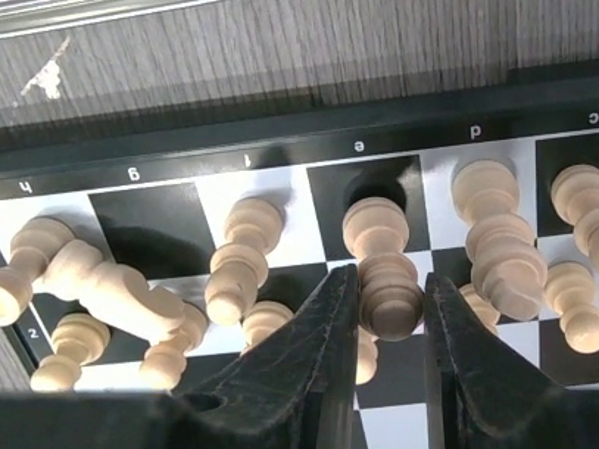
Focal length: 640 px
Seen from the camera, the point at (448, 303) lies at a depth of 115 mm.
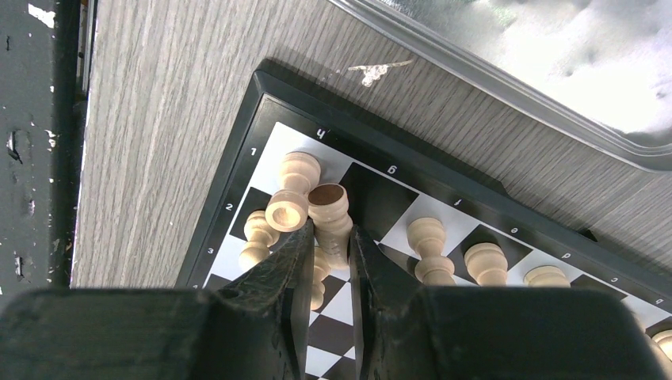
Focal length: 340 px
Seen from the camera, the point at (373, 162) lies at a depth of 134 mm.
